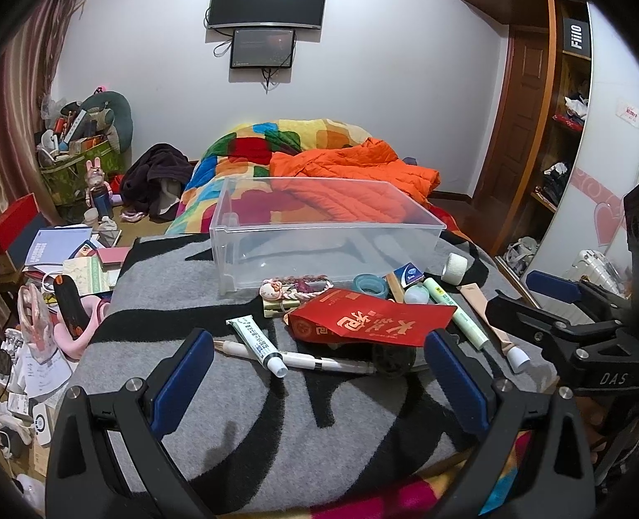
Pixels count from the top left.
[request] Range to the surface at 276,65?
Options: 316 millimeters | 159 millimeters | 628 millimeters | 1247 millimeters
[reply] 1247 millimeters
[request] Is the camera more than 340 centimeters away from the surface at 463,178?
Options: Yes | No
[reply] No
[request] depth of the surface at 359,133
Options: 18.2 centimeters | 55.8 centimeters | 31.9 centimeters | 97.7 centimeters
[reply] 97.7 centimeters
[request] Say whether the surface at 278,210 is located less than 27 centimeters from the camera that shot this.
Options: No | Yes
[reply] No
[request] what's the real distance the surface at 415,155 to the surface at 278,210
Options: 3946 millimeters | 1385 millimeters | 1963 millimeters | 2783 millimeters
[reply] 1963 millimeters
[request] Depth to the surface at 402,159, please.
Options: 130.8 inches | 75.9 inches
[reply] 75.9 inches
